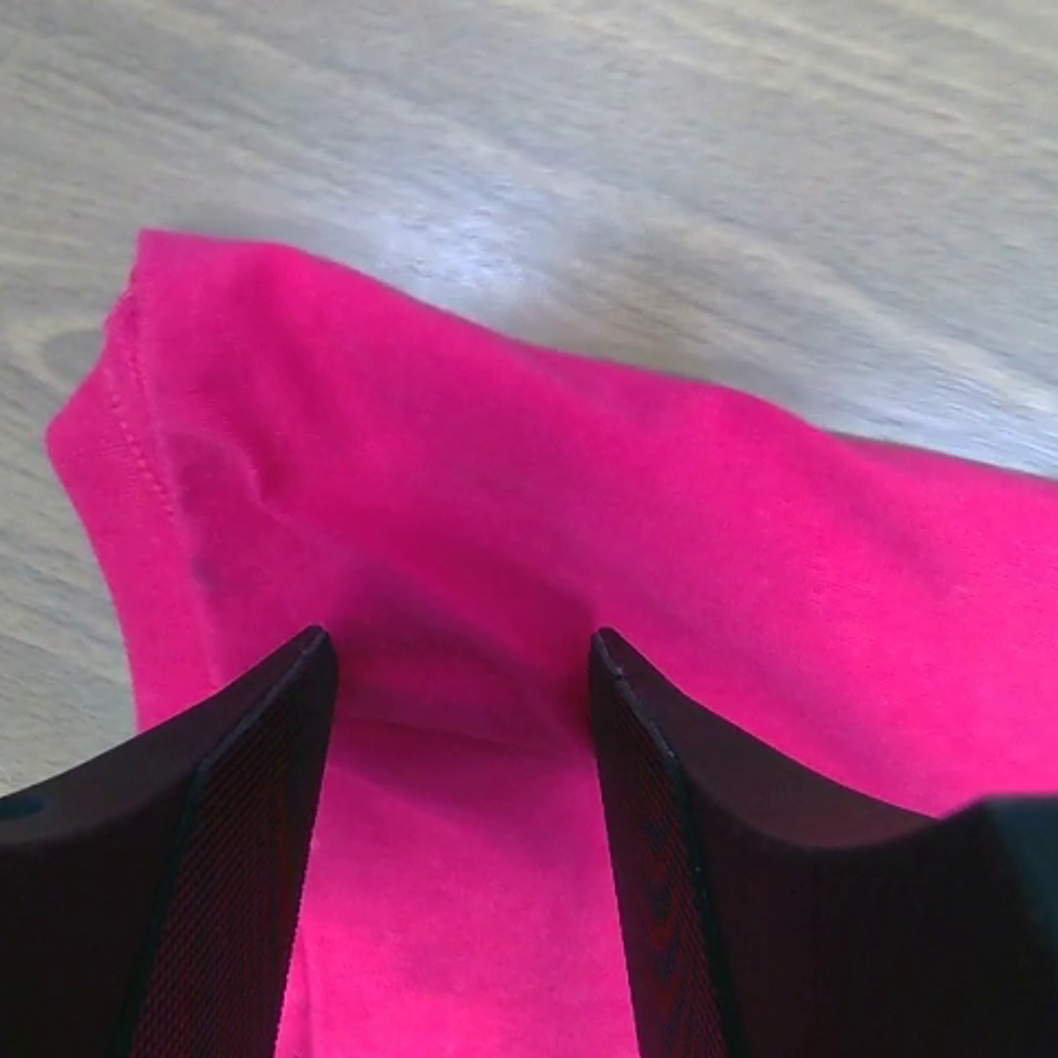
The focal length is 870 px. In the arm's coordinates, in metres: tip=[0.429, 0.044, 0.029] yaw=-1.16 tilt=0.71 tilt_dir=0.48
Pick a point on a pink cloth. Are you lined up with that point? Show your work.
Pink cloth: pixel (294, 446)
Where the gripper would land if lowered vertically: (458, 641)
Error right in the picture ≈ -0.028 m
Error up in the picture ≈ 0.034 m
Picture right, in the arm's axes = (cos(yaw), sin(yaw)) = (cos(-1.16), sin(-1.16)) = (0.399, -0.917)
Picture up, in the arm's axes = (-sin(yaw), cos(yaw)) = (0.917, 0.399)
Move = error right × picture right + error up × picture up = -0.028 × (0.399, -0.917) + 0.034 × (0.917, 0.399) = (0.020, 0.039) m
Goal = tip + move = (0.429, 0.044) + (0.020, 0.039) = (0.449, 0.083) m
Length of the move = √(0.020² + 0.039²) = 0.044 m
Lined up (within 0.02 m)? 0.044 ≥ 0.02, so no
